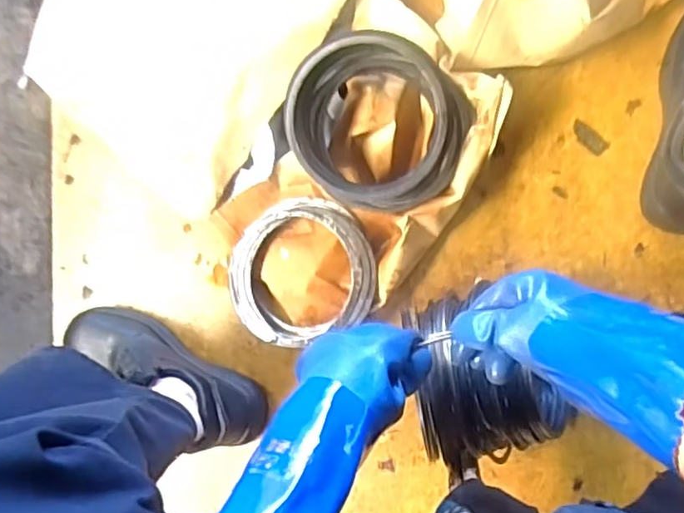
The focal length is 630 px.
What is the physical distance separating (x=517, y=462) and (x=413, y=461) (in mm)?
127

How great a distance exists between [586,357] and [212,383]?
48.2 centimetres

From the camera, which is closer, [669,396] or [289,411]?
[669,396]

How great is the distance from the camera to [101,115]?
32.03 inches

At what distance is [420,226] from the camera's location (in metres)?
0.722

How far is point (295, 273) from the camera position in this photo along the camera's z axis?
78.6 cm

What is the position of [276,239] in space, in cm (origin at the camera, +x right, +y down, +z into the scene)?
(-7.8, -1.9, 79.4)

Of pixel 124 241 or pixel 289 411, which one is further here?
pixel 124 241

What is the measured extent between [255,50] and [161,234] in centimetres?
26.1

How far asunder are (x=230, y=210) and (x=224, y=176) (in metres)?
0.043

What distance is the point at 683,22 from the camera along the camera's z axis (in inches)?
27.75

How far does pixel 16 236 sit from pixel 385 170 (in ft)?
1.626

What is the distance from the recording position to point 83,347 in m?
0.781

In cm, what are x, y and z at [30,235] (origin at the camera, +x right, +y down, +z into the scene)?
(-40.0, -2.4, 87.2)

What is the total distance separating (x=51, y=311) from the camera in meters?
0.854

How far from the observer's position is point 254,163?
0.793m

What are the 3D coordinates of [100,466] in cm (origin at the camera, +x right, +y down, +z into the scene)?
(-16.1, 14.2, 43.3)

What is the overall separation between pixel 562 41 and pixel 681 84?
0.138 metres

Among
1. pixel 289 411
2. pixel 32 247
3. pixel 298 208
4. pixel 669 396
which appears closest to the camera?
pixel 669 396

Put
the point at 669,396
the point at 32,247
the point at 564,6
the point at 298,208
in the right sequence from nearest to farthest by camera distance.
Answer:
the point at 669,396, the point at 564,6, the point at 298,208, the point at 32,247

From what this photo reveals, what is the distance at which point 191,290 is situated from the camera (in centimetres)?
83.8

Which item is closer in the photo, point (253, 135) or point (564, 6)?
point (564, 6)

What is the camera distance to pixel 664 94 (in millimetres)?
713
